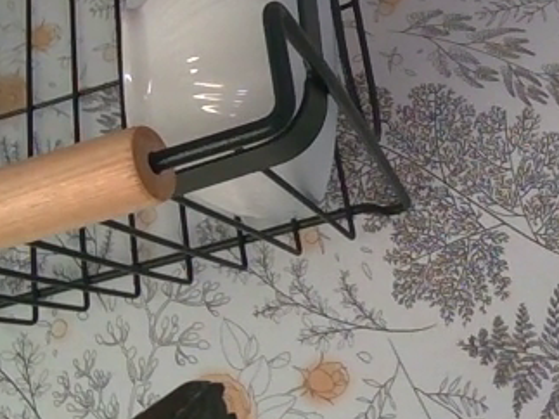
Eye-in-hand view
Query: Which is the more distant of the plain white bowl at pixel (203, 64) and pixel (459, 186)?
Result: pixel (459, 186)
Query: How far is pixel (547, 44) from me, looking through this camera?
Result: about 34 centimetres
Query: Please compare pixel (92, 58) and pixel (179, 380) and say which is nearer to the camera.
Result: pixel (179, 380)
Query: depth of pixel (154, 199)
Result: about 17 centimetres
